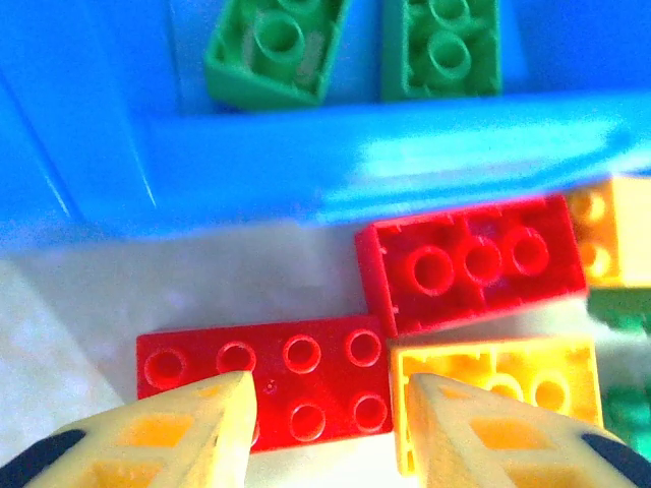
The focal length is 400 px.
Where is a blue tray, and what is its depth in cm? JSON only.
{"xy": [118, 147], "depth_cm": 5.6}
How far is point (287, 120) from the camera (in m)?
0.073
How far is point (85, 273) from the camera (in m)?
0.114
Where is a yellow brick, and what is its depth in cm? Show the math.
Pixel: (606, 210)
Endpoints: (609, 181), (609, 287)
Size in pixels = 287 - 181 = 106 px
True size ≈ 3.2 cm
Distance = focal length × true size / size in pixels = 400 × 3.2 / 106 = 12.1 cm
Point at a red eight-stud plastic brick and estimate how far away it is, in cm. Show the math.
Pixel: (319, 370)
Endpoints: (258, 325), (268, 450)
Size in pixels = √((268 - 258)² + (450 - 325)²) = 125 px
True size ≈ 3.1 cm
Distance = focal length × true size / size in pixels = 400 × 3.1 / 125 = 9.9 cm
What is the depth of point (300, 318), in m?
0.124
